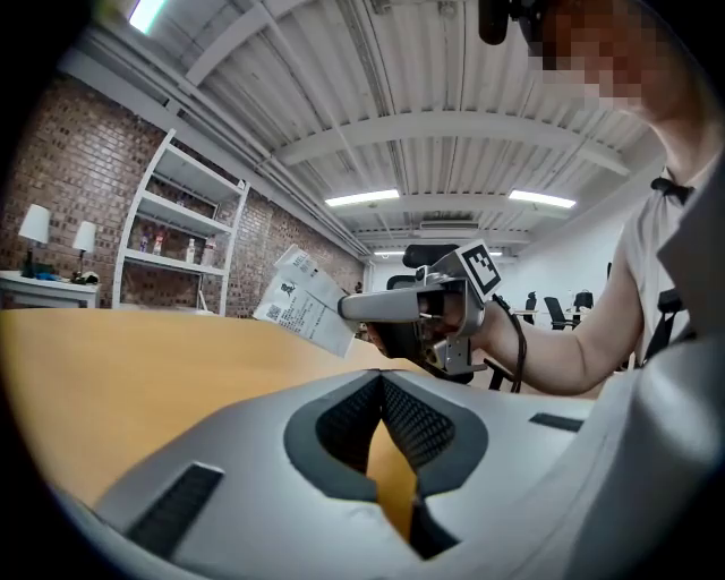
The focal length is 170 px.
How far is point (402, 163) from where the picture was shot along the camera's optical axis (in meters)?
2.298

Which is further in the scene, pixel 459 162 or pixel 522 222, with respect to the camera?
pixel 522 222

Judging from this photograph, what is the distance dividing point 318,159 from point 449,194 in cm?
238.2

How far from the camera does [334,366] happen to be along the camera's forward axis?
0.967 ft

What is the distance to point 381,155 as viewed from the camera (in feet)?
7.064

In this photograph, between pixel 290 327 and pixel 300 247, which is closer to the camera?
pixel 290 327

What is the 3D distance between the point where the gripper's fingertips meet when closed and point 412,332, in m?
0.101

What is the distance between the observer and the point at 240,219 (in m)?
1.854

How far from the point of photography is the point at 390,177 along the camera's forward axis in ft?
8.592

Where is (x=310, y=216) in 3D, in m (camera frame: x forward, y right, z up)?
(3.234, -1.254, 1.358)

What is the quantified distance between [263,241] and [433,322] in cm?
273.8

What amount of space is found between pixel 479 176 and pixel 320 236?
329.0cm

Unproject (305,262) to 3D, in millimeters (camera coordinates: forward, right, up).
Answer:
(147, -61, 19)

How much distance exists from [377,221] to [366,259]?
128.6 cm

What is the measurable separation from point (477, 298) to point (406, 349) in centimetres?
10.4

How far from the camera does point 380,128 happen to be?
151.0 cm

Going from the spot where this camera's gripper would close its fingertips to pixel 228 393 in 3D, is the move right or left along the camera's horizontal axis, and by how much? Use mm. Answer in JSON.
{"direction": "left", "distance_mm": 181}

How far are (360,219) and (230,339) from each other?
4.216 metres

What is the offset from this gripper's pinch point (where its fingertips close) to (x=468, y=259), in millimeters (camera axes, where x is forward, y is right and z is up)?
(58, 93, 79)

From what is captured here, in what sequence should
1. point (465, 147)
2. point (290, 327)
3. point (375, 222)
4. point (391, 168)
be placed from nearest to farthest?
point (290, 327) < point (465, 147) < point (391, 168) < point (375, 222)

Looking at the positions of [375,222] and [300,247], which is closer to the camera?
[300,247]

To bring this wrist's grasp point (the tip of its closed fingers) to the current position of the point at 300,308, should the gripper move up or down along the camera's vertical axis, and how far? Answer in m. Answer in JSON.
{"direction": "up", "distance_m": 0.032}

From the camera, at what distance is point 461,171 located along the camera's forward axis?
2.291m

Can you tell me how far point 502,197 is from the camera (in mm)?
2594

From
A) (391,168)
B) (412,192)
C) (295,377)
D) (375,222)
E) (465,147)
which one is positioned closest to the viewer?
(295,377)

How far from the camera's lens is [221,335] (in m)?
0.340

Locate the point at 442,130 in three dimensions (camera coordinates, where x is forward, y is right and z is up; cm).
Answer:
(136.8, 72.7, 161.0)
